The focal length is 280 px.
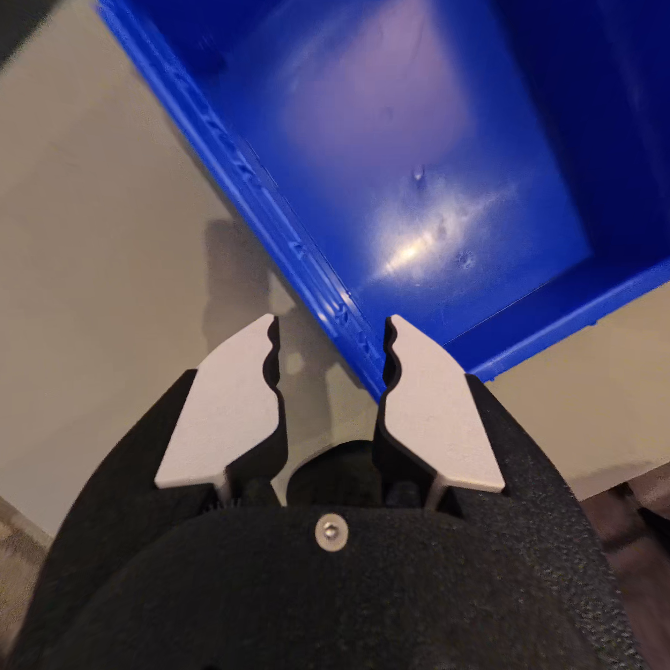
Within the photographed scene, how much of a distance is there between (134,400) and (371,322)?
233 mm

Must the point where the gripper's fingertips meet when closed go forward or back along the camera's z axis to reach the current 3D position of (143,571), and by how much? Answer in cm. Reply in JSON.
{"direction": "back", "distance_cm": 10.0}

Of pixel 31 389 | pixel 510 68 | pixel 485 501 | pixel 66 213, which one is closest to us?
pixel 485 501

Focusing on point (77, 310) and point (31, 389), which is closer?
point (77, 310)

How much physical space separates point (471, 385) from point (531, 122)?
8.76 inches

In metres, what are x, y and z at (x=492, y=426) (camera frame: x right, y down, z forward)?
(0.042, 0.024, 0.074)

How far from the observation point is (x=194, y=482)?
60 mm

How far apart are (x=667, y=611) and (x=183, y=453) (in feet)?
1.50

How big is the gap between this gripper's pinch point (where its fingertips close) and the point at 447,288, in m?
0.13

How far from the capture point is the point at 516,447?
6.9 centimetres

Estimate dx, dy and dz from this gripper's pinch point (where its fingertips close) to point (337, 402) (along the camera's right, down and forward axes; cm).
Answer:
(0.3, 7.2, 12.0)

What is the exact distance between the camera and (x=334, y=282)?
0.735 ft

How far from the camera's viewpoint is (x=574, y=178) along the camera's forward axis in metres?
0.21

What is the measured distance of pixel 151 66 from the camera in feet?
0.37

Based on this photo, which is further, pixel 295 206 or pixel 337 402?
pixel 337 402

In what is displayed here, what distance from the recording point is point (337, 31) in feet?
0.61

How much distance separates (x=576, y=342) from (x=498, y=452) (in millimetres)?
249

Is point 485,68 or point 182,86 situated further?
point 485,68

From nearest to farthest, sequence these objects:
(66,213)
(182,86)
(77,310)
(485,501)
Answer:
1. (485,501)
2. (182,86)
3. (66,213)
4. (77,310)

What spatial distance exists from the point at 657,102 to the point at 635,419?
262 millimetres

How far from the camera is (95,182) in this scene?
0.698 feet

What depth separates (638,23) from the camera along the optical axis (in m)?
0.14

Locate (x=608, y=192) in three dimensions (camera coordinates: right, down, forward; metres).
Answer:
(0.189, -0.099, 0.194)

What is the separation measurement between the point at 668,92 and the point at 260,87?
232 mm

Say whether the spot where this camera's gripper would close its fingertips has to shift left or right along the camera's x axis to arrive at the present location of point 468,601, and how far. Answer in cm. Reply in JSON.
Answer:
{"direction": "right", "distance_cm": 2.1}

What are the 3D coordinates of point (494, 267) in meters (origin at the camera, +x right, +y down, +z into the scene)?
(0.129, -0.055, 0.228)

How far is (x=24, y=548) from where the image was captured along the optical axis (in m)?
1.29
